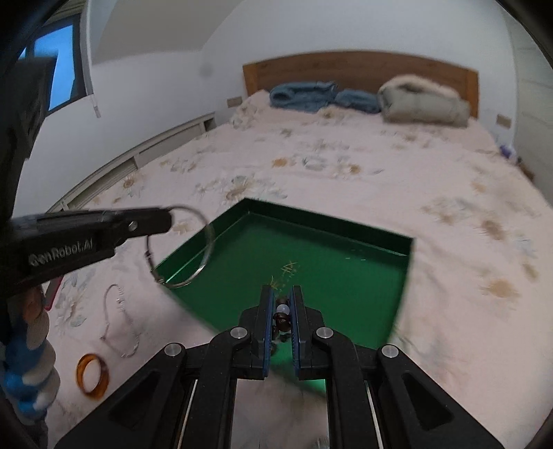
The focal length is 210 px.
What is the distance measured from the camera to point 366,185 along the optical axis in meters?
0.420

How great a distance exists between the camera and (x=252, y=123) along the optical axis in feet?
3.767

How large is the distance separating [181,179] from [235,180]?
0.234 m

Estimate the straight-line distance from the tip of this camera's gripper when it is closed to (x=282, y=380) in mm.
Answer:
108

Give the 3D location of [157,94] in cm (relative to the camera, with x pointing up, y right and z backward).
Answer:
(109.4, -96.5, -117.0)

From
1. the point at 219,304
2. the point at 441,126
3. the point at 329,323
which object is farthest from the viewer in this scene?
the point at 441,126

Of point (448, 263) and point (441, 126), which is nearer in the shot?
point (448, 263)

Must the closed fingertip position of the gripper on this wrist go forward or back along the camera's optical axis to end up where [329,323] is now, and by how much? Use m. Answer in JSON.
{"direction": "forward", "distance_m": 0.083}

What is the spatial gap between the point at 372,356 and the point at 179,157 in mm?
1013

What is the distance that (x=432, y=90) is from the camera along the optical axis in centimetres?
73.7

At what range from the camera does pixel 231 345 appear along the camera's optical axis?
6.8 centimetres

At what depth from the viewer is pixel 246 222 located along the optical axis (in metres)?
0.381

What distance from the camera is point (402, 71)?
94.9 centimetres

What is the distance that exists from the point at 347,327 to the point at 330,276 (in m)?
0.074

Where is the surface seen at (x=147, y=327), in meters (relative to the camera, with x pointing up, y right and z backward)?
(-0.125, -0.182, -0.227)

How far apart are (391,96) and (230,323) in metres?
1.220

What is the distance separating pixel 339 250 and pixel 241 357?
0.248m

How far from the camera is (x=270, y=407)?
0.486ft

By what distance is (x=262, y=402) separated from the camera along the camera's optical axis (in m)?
0.152

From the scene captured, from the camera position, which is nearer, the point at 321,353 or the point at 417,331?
the point at 321,353

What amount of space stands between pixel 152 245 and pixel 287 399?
0.366m

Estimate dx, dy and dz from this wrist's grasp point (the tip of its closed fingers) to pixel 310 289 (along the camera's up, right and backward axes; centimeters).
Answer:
(-2.9, 3.3, -12.2)

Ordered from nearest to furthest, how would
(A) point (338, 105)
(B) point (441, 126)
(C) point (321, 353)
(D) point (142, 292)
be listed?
(C) point (321, 353), (D) point (142, 292), (B) point (441, 126), (A) point (338, 105)

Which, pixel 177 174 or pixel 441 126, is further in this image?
pixel 441 126

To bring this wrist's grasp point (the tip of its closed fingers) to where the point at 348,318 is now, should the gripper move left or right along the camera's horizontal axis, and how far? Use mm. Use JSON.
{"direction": "right", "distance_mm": 72}

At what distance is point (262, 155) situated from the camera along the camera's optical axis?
674 mm

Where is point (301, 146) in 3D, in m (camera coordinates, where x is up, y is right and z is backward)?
(0.307, 0.067, -0.687)
